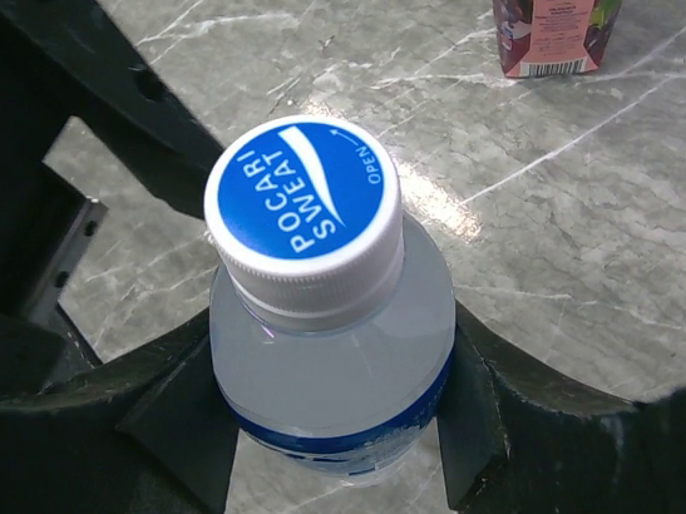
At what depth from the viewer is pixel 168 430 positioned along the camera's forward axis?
85mm

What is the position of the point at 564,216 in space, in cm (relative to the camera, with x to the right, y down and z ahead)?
(13.9, -2.5, 30.3)

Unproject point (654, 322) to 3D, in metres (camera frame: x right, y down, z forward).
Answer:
(0.179, 0.038, 0.277)

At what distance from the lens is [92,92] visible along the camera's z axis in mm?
121

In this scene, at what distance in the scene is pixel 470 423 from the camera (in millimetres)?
88

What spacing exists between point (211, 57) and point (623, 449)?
44.2 centimetres

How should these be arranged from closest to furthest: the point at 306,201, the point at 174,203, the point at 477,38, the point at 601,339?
the point at 306,201 → the point at 174,203 → the point at 601,339 → the point at 477,38

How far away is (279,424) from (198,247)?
12.20 inches

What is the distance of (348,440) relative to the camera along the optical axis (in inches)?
3.93

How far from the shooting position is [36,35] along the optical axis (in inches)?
4.30

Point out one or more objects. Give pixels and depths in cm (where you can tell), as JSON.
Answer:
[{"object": "water bottle", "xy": [330, 370]}, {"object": "white cap", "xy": [305, 204], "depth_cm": 7.1}]

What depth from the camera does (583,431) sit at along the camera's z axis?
44mm

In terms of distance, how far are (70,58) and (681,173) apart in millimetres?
316

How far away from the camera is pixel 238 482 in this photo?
1.133ft

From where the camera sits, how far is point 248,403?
0.328ft

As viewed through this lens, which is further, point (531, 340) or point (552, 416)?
point (531, 340)

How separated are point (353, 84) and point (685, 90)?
0.720ft

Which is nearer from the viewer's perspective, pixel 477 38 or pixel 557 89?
pixel 557 89
